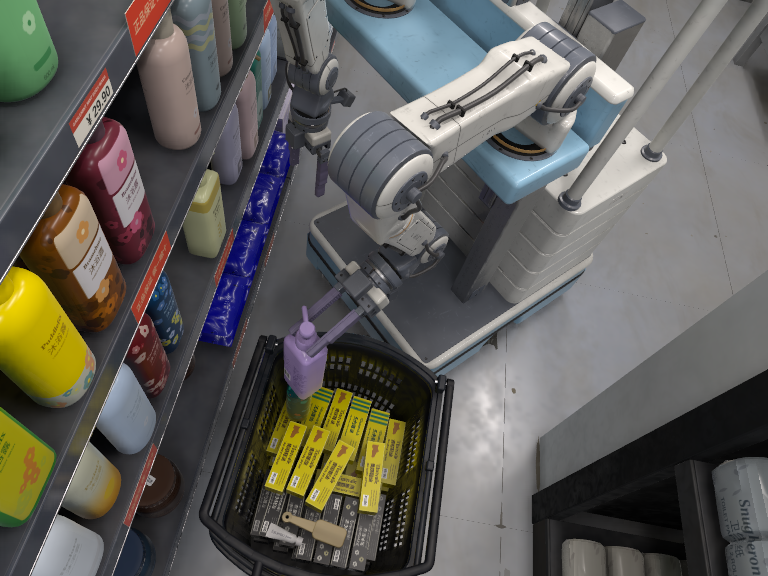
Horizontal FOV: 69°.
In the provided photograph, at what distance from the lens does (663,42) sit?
275.8 centimetres

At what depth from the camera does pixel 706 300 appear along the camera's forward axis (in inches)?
76.66

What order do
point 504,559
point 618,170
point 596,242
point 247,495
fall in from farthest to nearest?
point 596,242 > point 504,559 > point 618,170 > point 247,495

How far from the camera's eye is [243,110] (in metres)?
1.10

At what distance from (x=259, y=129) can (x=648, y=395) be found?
99.5 cm

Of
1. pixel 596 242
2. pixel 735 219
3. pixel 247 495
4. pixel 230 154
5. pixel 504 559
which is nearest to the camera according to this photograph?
pixel 230 154

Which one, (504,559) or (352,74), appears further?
(352,74)

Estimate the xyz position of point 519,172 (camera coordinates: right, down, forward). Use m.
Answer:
(0.197, -0.168, 0.813)

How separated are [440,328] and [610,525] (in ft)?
2.29

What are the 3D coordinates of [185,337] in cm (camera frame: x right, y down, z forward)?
(-34.9, 8.7, 98.5)

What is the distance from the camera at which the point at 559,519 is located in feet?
4.51

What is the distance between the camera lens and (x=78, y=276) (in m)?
0.56

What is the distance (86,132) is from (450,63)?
60.9 centimetres

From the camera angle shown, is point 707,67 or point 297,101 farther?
point 707,67

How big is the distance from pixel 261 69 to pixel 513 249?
2.387 ft

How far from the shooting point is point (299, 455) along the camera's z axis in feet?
4.27

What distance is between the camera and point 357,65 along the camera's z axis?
2.30 metres

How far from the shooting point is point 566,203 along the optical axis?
3.954ft

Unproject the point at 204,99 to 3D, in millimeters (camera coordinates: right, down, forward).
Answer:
(-271, -285, 846)

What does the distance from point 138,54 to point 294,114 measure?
0.39 m

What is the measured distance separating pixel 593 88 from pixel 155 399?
2.763 ft

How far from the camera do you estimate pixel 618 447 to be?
1159 mm

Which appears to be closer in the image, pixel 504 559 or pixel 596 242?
pixel 504 559
